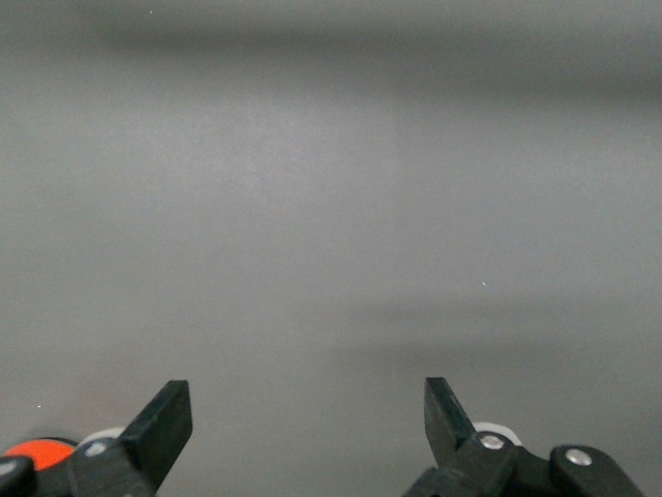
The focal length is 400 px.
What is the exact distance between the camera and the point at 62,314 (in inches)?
24.08

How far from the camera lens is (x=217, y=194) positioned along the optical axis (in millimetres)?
591

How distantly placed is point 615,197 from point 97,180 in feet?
2.520

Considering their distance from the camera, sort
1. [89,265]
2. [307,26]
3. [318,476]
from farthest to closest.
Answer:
[318,476]
[89,265]
[307,26]

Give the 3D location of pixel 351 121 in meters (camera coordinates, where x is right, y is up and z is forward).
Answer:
(0.024, 0.190, 0.579)

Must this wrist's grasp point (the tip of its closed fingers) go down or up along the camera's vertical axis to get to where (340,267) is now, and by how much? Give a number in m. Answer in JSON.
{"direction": "up", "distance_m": 0.040}

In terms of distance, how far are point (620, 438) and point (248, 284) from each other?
634mm

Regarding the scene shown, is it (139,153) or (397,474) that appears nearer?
(139,153)

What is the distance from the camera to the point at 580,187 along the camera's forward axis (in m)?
0.588

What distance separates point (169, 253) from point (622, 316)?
697 mm

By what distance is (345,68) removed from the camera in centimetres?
57.0

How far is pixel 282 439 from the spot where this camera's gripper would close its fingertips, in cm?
53.0

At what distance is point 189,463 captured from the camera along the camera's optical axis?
0.640m

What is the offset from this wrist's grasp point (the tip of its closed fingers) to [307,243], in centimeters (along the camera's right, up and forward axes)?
(-2.9, 7.6, 43.4)

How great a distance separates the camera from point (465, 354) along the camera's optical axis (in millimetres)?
617

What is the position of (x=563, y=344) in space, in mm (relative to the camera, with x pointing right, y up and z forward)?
(354, -141, 615)

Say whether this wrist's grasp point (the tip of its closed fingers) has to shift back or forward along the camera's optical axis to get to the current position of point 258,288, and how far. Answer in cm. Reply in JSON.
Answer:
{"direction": "forward", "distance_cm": 44.2}

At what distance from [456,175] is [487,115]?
0.315 ft

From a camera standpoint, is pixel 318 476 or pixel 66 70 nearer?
pixel 66 70

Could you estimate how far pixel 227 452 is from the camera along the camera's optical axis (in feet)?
2.092

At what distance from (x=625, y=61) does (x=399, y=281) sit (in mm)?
448

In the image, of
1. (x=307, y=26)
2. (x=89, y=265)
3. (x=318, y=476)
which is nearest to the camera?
(x=307, y=26)

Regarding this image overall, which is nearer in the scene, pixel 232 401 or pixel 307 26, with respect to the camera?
pixel 307 26

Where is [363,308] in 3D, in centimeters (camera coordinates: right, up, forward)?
(4.4, -8.3, 60.9)

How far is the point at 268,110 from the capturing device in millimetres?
577

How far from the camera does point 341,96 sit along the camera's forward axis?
22.62 inches

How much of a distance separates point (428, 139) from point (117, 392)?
616mm
